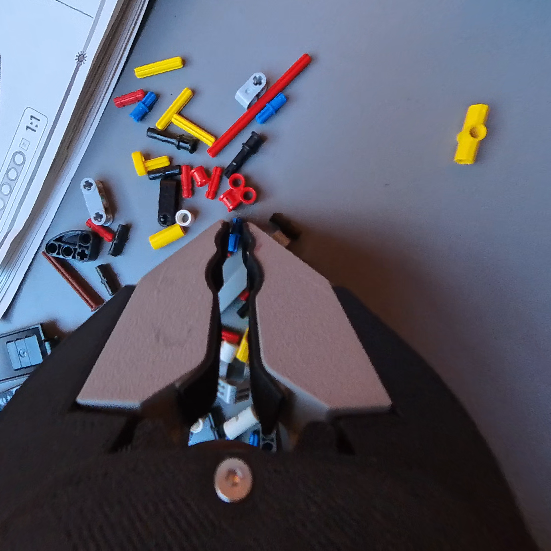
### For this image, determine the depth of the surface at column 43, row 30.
12.8 centimetres

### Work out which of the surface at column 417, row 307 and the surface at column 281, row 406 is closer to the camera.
the surface at column 281, row 406

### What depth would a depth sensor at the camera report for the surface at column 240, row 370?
15.7 centimetres

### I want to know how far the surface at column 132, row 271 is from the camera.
15.3 centimetres

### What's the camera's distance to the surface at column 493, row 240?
15.8 centimetres

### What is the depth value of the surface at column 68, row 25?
12.7 centimetres

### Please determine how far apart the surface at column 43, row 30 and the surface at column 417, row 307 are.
21.4 centimetres

